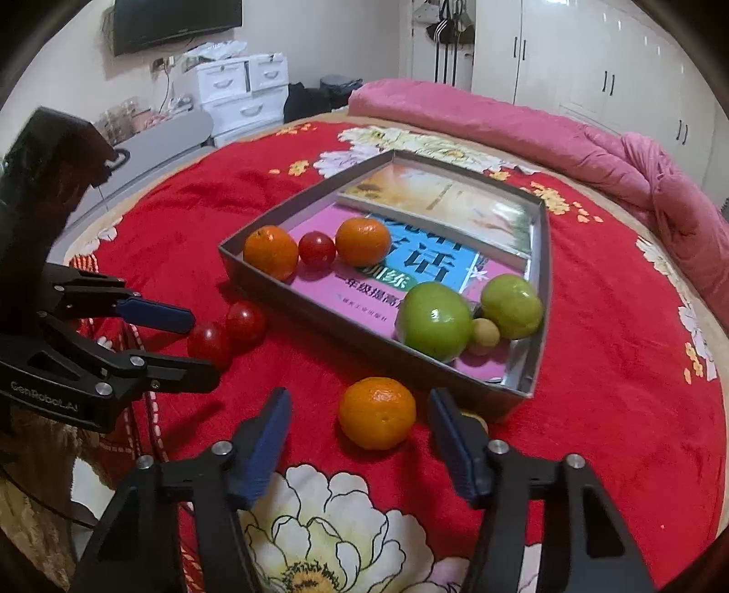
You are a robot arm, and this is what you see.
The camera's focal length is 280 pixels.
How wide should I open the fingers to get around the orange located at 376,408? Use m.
Around 0.038 metres
